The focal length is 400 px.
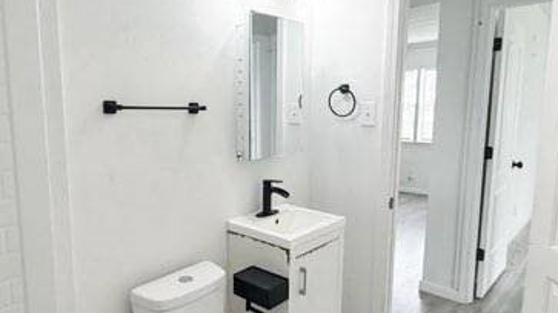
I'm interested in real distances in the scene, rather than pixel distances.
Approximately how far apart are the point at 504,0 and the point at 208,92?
2.06 m

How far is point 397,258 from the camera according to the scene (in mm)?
3869

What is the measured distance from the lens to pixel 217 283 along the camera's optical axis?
1577 millimetres

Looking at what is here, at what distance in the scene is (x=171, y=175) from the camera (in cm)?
161

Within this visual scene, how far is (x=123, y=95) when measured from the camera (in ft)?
4.61

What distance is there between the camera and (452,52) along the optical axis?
291 cm

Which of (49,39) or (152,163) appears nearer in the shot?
(49,39)

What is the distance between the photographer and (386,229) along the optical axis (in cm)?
219

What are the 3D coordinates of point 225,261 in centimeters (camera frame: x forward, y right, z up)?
(191, -27, -51)

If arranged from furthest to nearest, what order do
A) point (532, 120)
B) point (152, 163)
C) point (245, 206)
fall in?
point (532, 120) → point (245, 206) → point (152, 163)

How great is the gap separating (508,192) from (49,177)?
11.3ft

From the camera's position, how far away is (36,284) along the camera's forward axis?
118 centimetres

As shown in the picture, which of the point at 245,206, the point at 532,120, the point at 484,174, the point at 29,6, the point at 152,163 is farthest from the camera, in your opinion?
the point at 532,120

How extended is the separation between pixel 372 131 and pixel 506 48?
4.46 ft

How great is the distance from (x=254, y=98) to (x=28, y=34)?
105 centimetres

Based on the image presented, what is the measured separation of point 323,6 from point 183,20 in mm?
953

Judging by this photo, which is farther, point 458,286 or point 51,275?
point 458,286

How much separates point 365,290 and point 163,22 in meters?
1.74

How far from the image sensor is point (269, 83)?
6.63 feet

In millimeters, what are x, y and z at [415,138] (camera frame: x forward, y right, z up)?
(6566, 2055, 274)

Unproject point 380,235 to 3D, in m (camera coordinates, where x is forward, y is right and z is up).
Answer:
(2.20, 0.51, -0.42)

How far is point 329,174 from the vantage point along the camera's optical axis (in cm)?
235
